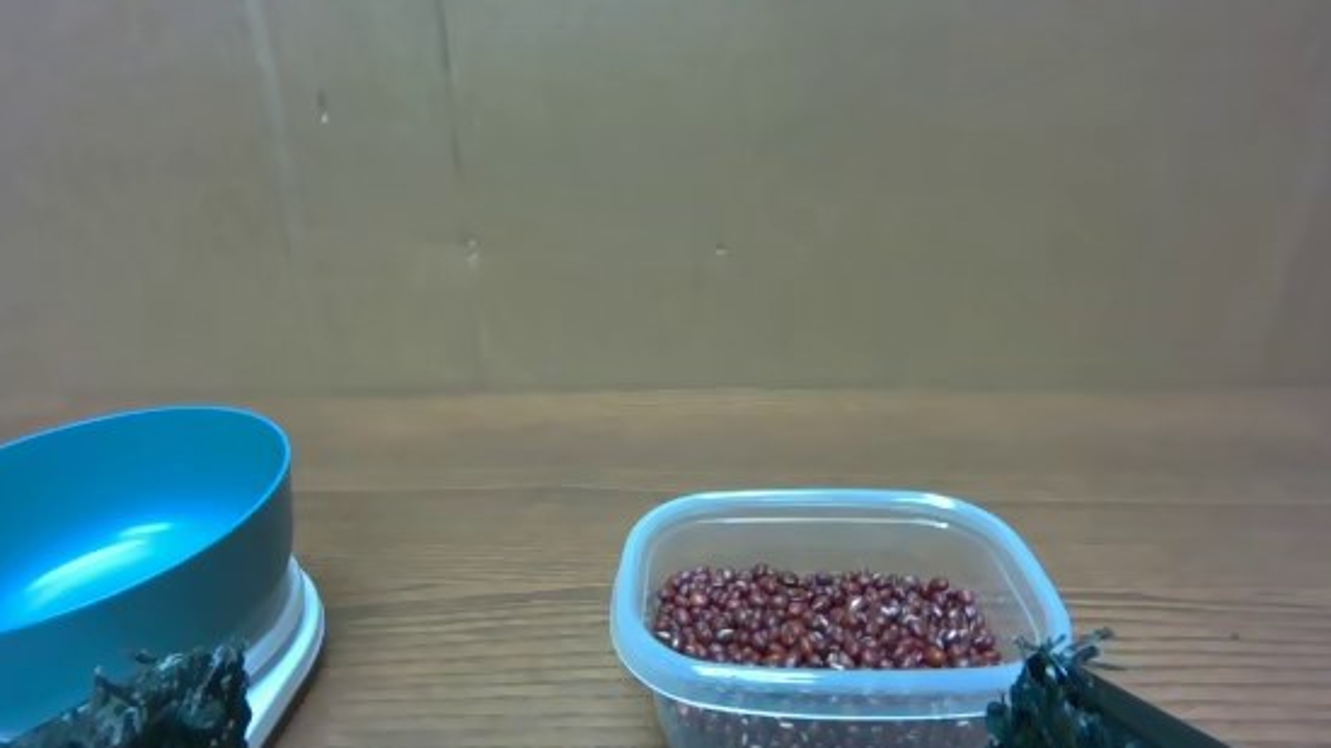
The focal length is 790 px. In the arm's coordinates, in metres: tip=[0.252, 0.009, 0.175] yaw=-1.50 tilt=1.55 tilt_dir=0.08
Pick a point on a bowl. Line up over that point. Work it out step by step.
Bowl: at (83, 553)
Spot straight below the gripper: below the picture
Error right in the picture ≈ -0.270 m
Error up in the picture ≈ 0.232 m
Picture right, in the arm's axes = (cos(yaw), sin(yaw)) = (cos(-1.50), sin(-1.50)) = (0.071, -0.997)
Picture up, in the arm's axes = (-sin(yaw), cos(yaw)) = (0.997, 0.071)
Move = error right × picture right + error up × picture up = -0.270 × (0.071, -0.997) + 0.232 × (0.997, 0.071) = (0.212, 0.286) m
New position = tip + move = (0.252, 0.009) + (0.212, 0.286) = (0.464, 0.295) m
Length of the move = √(0.212² + 0.286²) = 0.356 m
Already lined up (within 0.02 m)? 0.356 ≥ 0.02, so no
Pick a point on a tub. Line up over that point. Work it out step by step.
Tub: at (836, 637)
Spot straight below the gripper: below the picture
Error right in the picture ≈ 0.071 m
Error up in the picture ≈ 0.162 m
Picture right, in the arm's axes = (cos(yaw), sin(yaw)) = (cos(-1.50), sin(-1.50)) = (0.071, -0.997)
Picture up, in the arm's axes = (-sin(yaw), cos(yaw)) = (0.997, 0.071)
Move = error right × picture right + error up × picture up = 0.071 × (0.071, -0.997) + 0.162 × (0.997, 0.071) = (0.167, -0.059) m
New position = tip + move = (0.252, 0.009) + (0.167, -0.059) = (0.419, -0.050) m
Length of the move = √(0.167² + (-0.059)²) = 0.177 m
Already lined up (within 0.02 m)? 0.177 ≥ 0.02, so no
